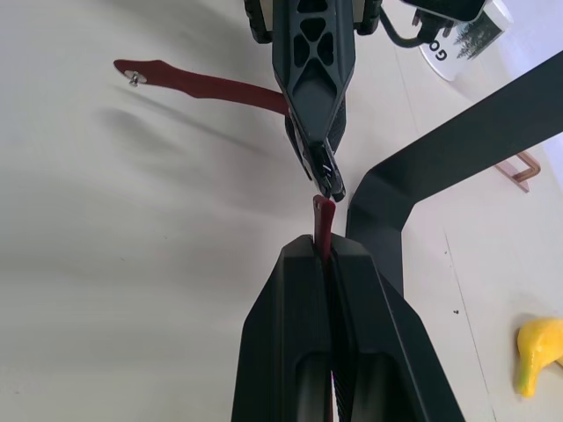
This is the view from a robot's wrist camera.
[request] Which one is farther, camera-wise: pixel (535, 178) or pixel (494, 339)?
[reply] I'd go with pixel (535, 178).
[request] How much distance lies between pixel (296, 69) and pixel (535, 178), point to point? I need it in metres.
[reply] My estimate is 0.543 m.
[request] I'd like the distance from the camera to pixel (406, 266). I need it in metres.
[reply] Pixel (406, 266) sits about 0.251 m away.
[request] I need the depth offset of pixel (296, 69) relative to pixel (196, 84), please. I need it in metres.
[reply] That's about -0.036 m.
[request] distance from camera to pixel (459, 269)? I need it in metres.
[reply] Somewhere near 0.289 m.
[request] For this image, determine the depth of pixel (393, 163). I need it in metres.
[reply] 0.233 m or so.
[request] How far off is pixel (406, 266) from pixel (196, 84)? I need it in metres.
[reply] About 0.190 m.
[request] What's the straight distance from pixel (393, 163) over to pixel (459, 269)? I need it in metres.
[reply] Somewhere around 0.124 m.
